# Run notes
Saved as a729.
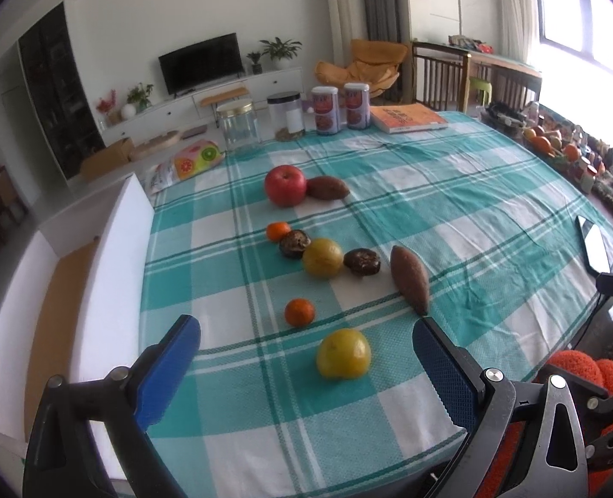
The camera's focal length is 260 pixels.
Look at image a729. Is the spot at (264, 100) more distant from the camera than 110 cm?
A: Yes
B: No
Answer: A
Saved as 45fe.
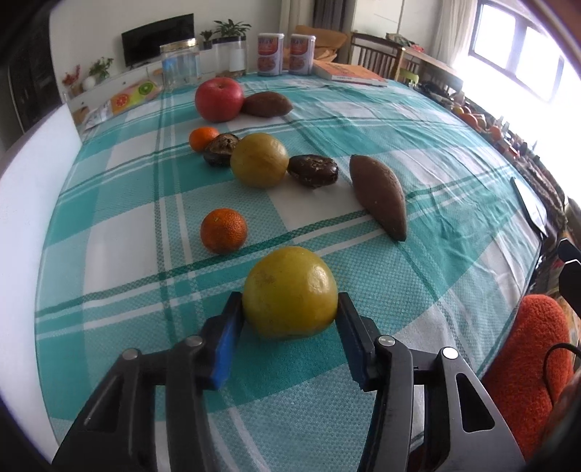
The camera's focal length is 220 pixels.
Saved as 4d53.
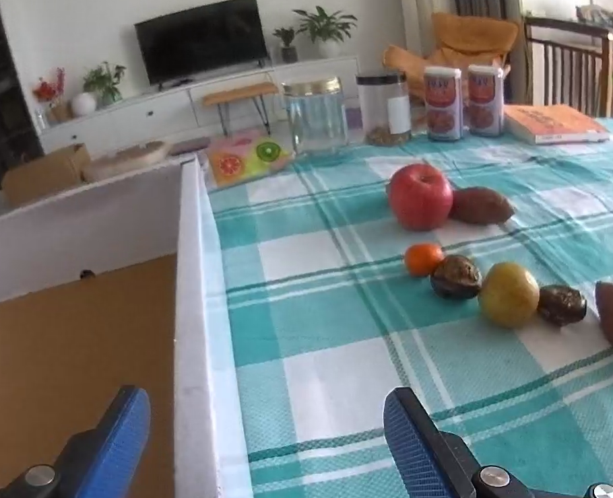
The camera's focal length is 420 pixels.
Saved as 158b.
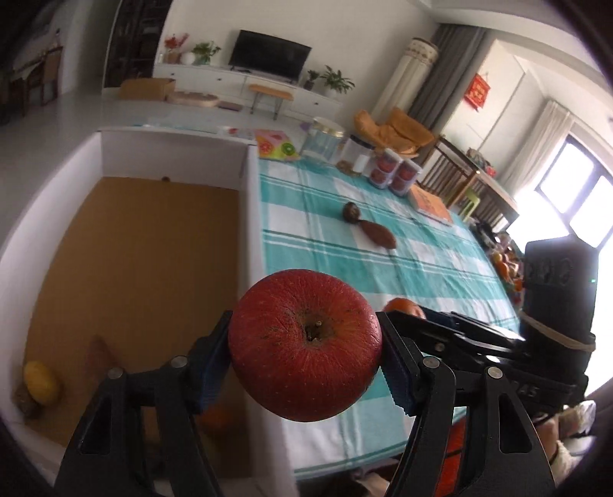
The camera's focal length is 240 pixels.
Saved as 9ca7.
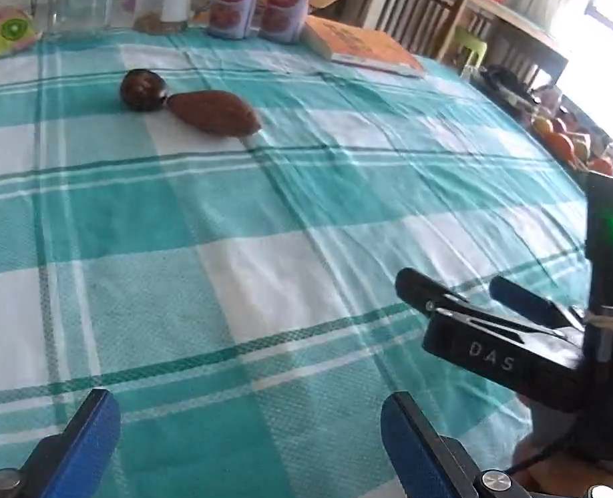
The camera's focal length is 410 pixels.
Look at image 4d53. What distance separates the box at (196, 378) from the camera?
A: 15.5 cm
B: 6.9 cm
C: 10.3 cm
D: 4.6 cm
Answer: A
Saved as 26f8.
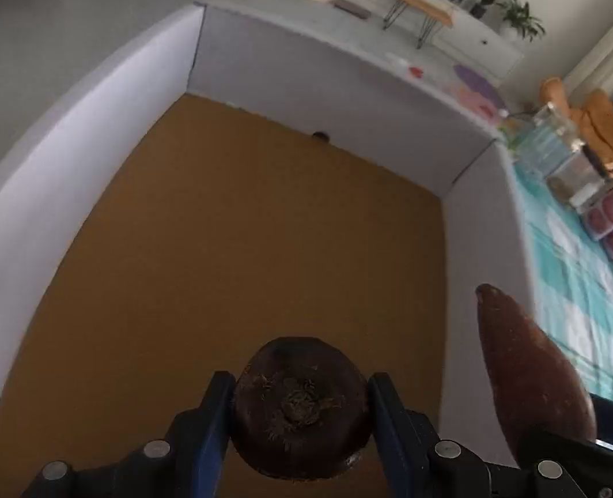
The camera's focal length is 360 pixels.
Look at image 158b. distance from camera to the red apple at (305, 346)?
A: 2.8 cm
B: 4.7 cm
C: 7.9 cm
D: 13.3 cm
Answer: C
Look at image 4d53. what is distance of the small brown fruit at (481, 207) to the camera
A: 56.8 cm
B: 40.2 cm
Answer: B
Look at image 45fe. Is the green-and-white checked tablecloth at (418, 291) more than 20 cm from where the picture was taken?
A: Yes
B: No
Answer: B
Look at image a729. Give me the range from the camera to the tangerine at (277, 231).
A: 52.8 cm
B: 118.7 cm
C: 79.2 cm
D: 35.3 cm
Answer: D
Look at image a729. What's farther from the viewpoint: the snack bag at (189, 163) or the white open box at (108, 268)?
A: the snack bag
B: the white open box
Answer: A
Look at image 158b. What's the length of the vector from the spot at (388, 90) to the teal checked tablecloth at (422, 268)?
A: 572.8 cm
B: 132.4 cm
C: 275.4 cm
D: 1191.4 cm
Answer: C
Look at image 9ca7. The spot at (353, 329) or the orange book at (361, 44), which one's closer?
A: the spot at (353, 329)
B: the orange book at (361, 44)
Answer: A
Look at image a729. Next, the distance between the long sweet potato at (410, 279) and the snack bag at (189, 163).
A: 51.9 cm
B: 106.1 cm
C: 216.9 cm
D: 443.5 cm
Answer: A
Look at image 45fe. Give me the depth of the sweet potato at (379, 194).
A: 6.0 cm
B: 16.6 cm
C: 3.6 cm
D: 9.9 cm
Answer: B
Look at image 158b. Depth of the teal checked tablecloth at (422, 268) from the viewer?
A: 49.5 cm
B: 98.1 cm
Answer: A
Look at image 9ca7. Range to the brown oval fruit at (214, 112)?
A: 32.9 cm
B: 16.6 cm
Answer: A
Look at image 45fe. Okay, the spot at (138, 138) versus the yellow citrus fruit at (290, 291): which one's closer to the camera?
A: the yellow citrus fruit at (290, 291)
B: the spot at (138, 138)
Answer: A
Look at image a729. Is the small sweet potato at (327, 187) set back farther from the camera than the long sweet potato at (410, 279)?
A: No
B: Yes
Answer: B
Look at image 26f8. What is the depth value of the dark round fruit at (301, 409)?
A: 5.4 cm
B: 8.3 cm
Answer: B
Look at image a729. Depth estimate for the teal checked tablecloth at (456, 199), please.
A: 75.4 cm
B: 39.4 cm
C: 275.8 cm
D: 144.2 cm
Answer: B
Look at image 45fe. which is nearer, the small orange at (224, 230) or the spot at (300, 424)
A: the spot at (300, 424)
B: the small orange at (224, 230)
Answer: A
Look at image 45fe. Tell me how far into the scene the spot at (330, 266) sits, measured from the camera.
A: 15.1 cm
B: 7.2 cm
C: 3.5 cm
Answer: A
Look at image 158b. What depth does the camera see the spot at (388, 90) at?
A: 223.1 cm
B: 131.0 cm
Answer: A
